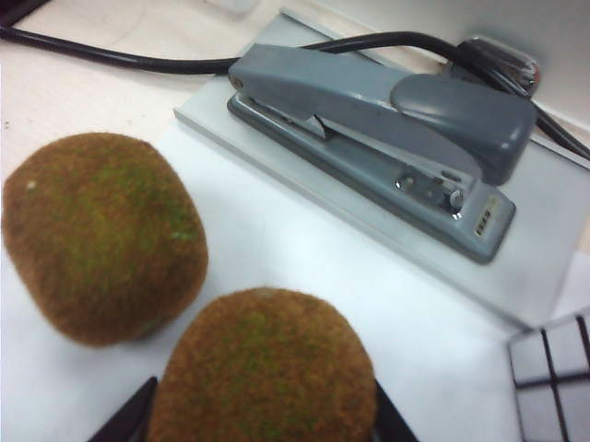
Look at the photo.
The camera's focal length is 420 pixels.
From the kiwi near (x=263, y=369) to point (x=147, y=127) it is 15.5 cm.
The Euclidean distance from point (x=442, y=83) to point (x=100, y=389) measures 16.1 cm.
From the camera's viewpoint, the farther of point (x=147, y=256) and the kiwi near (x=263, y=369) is point (x=147, y=256).
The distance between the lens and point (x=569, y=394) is 12.6 cm.
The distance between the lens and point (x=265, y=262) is 17.3 cm.
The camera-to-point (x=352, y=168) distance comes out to 18.0 cm.
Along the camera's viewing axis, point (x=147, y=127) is 20.0 cm out.
